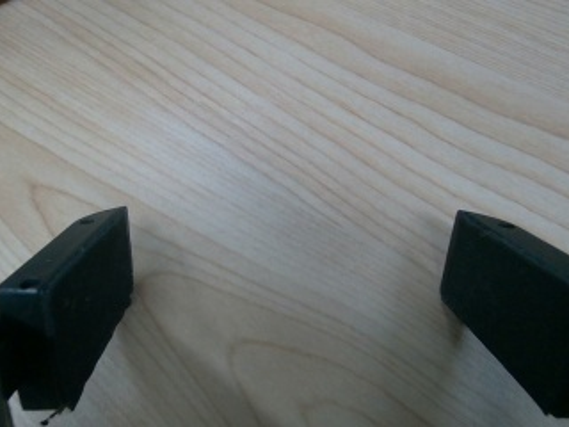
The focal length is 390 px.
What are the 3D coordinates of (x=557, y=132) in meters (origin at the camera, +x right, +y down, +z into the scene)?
(0.091, -0.027, 0.137)

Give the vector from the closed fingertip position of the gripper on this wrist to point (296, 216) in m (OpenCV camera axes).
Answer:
(0.005, -0.006, 0.004)

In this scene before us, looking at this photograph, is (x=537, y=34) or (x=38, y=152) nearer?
(x=38, y=152)

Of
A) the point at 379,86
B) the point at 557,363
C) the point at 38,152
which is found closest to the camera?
the point at 557,363

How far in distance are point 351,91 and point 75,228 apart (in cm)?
10.1

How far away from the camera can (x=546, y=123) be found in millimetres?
138

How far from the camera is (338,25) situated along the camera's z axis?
152mm

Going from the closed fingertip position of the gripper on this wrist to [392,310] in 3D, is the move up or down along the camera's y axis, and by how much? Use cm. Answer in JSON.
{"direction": "down", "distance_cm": 2.0}

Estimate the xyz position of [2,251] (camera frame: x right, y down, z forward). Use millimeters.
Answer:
(-82, 11, 105)

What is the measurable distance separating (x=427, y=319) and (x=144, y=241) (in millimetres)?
82

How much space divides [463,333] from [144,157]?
0.347ft

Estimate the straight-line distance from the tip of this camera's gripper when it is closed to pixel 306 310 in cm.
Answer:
2.2

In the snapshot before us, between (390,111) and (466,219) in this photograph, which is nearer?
(466,219)

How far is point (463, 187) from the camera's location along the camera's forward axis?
4.92 inches

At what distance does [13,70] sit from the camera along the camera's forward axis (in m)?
0.13

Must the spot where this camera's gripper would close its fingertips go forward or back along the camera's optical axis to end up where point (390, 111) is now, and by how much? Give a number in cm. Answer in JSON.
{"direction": "forward", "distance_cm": 2.2}

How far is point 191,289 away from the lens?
0.345ft

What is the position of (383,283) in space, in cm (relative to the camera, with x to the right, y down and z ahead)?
(2.7, 2.0, 11.0)

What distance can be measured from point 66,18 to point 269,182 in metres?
0.11

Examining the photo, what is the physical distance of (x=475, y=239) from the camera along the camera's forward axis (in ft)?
0.28

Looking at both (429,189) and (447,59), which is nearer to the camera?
(429,189)

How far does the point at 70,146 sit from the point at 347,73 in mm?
99

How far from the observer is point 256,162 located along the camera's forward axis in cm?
12.3

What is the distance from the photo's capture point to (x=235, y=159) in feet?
0.40

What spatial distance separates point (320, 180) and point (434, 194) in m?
0.04

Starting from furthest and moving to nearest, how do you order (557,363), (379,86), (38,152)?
1. (379,86)
2. (38,152)
3. (557,363)

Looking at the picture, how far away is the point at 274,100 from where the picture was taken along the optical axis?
134 mm
